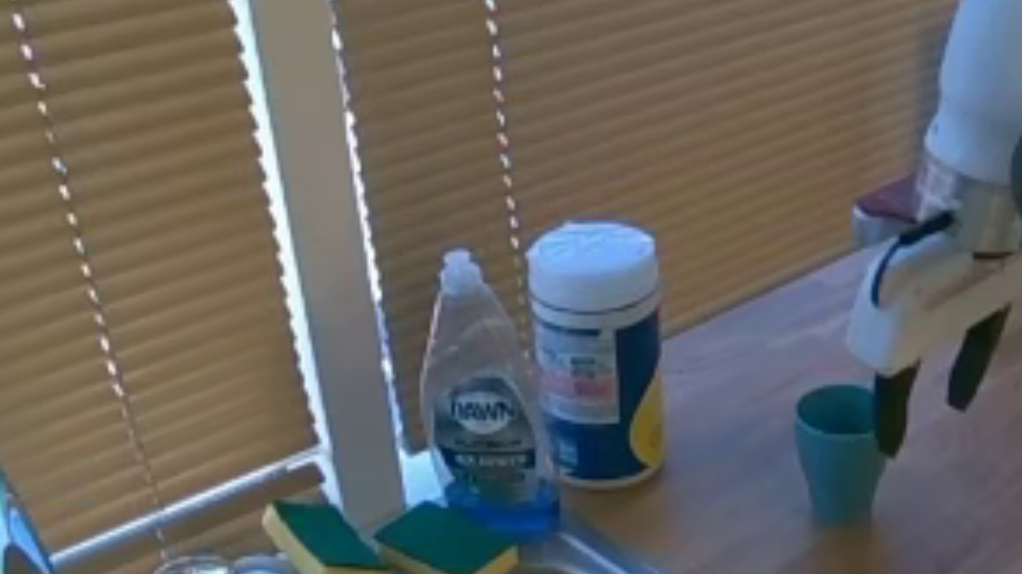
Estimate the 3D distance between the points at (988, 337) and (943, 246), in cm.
13.7
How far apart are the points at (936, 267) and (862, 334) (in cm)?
6.2
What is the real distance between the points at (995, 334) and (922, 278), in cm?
16.4
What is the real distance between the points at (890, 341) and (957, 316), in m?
0.073
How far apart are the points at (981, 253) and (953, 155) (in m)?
0.073
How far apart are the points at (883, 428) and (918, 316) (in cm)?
12.0
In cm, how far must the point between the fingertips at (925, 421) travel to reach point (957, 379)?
4.3
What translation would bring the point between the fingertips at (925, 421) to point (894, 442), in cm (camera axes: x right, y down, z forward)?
-2.8, 1.4, -4.0
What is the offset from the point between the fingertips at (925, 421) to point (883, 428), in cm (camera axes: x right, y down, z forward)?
-3.5, 0.4, -4.0
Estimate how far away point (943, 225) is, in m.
0.879
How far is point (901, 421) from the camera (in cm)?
96.5
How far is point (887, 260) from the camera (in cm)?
85.3
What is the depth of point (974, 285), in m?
0.924
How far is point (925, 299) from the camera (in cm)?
88.2
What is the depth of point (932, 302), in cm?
89.7
